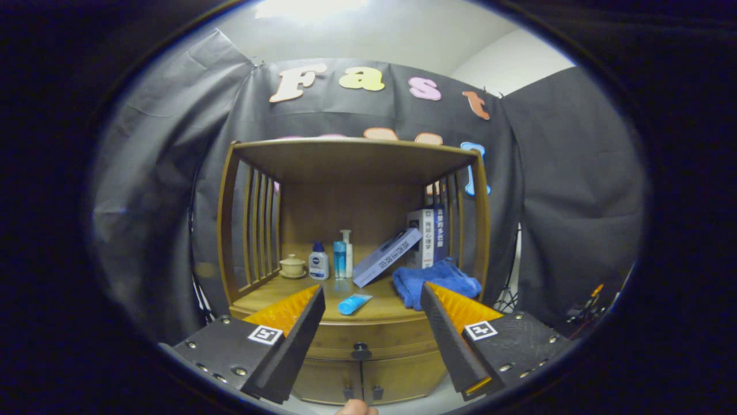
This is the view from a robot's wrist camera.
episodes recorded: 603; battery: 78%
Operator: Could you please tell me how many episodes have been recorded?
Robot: 603 episodes
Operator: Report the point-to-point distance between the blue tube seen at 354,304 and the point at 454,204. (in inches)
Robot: About 15.7 inches.
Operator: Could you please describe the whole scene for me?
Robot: A gripper with two jaws reaches toward a wooden cabinet with an open shelf, which holds bottles, a small lidded pot, a tube, a blue cloth and some boxes or books. Dark fabric hangs behind and around the cabinet, with colourful letters fixed to it. The view is a round fisheye image with black edges.
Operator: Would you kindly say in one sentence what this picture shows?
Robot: It shows a fisheye view of a two-jawed gripper in front of a wooden cabinet with various household items on its open shelf.
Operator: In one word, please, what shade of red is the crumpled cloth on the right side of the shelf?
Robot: Blue
